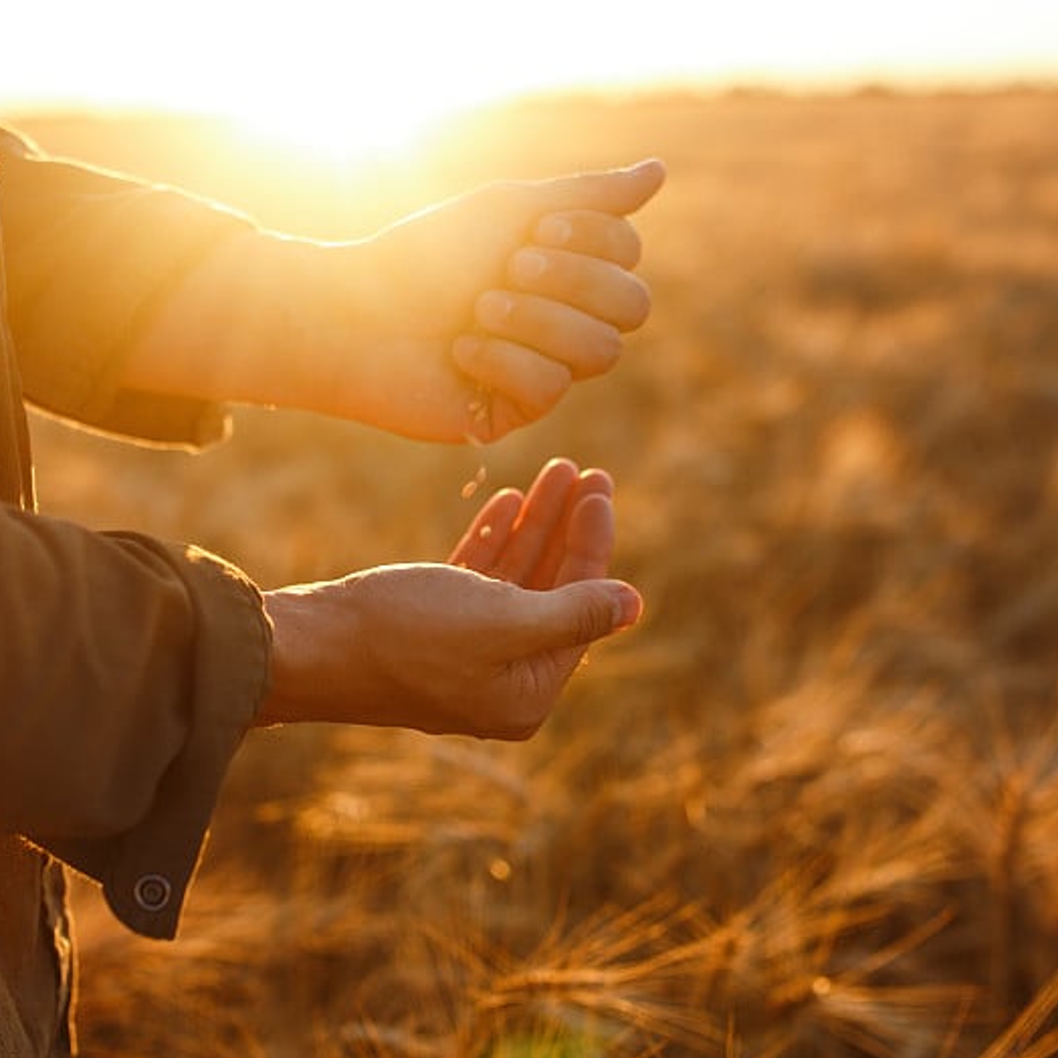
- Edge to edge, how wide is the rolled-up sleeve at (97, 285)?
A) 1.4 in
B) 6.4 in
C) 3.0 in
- B
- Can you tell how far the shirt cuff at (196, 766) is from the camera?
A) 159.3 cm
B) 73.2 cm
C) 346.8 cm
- B
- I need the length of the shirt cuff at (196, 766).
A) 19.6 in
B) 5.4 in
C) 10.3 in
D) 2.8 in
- B
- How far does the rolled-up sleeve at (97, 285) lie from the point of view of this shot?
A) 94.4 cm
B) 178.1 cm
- A
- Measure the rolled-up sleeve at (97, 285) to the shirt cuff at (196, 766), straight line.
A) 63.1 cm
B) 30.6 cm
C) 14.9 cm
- B
